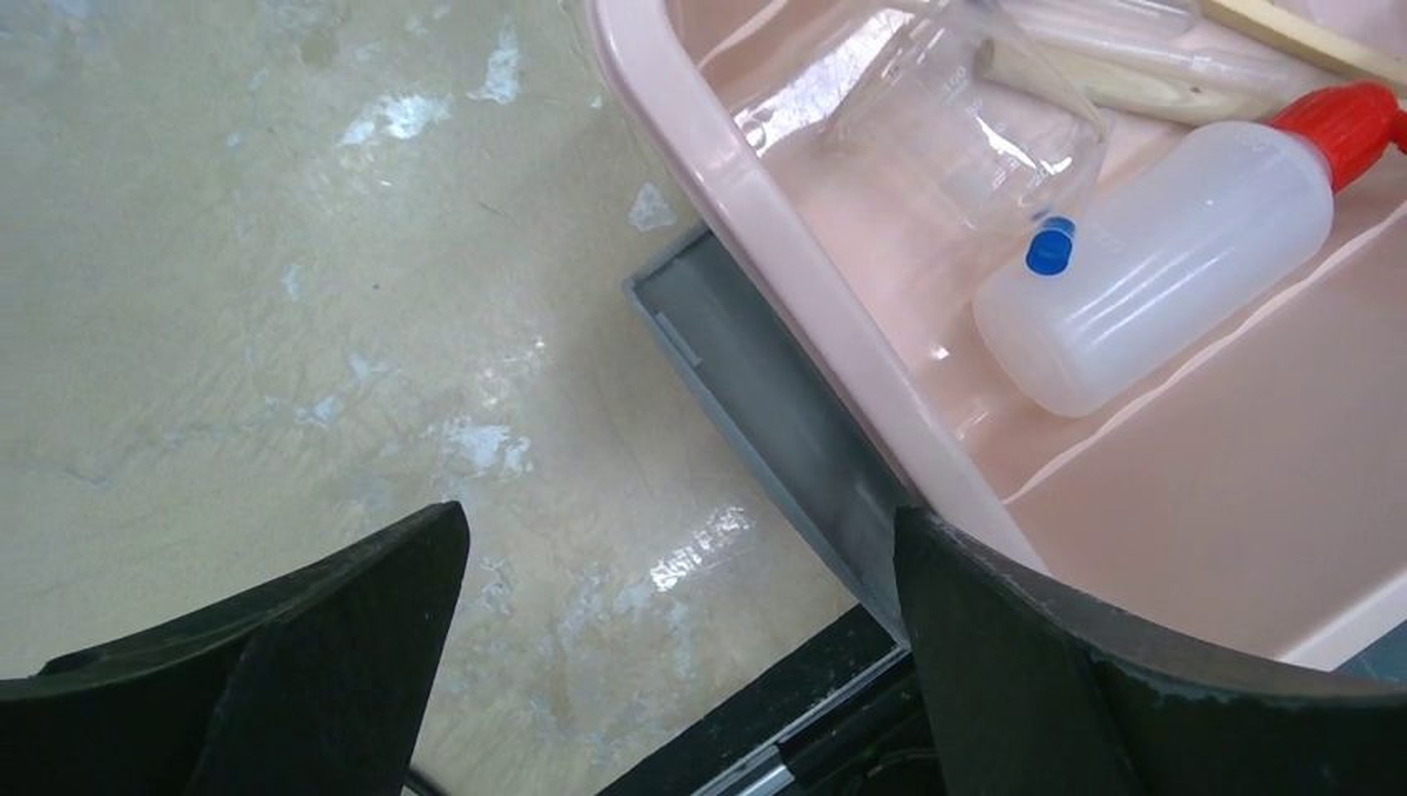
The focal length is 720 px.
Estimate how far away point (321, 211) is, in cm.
25.6
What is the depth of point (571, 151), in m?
0.26
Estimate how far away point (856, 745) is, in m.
0.31
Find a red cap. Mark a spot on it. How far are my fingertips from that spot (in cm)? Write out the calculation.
Where the fingertips would meet: at (677, 519), depth: about 14.8 cm
Red cap: at (1351, 120), depth: about 23.5 cm
Forward = object depth - fingertip depth = 23.5 - 14.8 = 8.7 cm
Right of the fingertips: about 21.9 cm
Down from the fingertips: about -11.8 cm
Straight-line distance = sqrt(forward^2 + right^2 + down^2) = sqrt(8.7^2 + 21.9^2 + (-11.8)^2) = 26.4 cm
